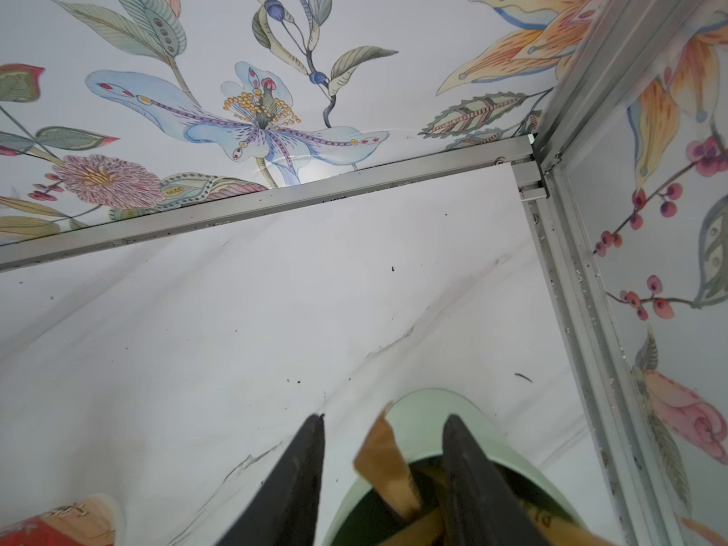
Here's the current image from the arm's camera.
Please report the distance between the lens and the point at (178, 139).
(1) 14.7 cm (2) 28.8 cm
2
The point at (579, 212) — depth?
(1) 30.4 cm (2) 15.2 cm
1
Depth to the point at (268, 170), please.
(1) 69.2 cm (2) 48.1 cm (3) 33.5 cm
3
